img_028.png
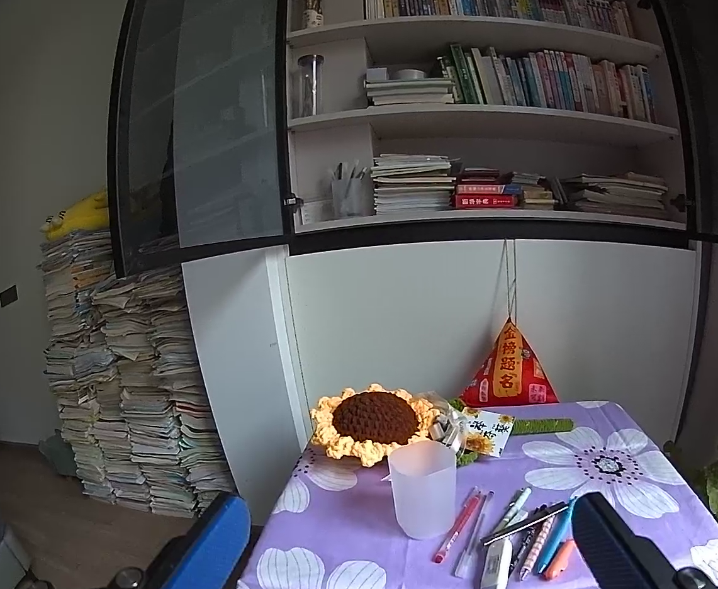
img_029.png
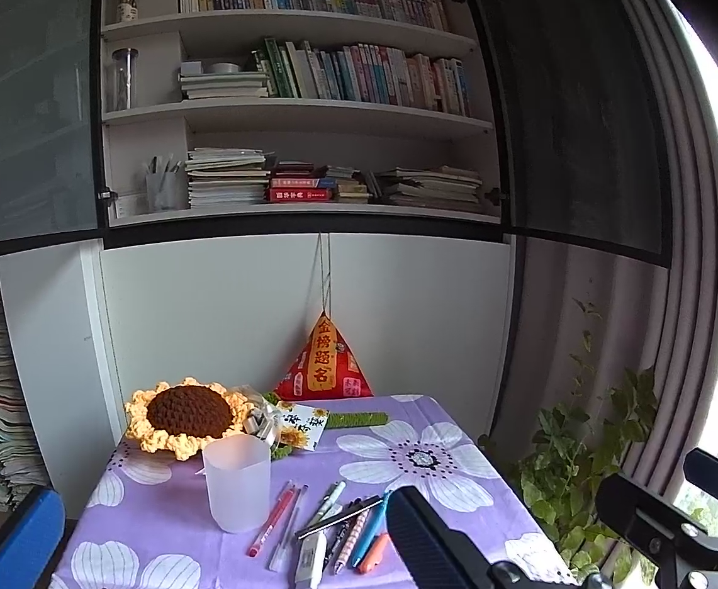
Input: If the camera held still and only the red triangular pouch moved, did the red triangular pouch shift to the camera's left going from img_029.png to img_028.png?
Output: no
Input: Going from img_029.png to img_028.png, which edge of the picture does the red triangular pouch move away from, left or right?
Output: left
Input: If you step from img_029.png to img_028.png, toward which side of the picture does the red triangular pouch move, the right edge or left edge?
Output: right edge
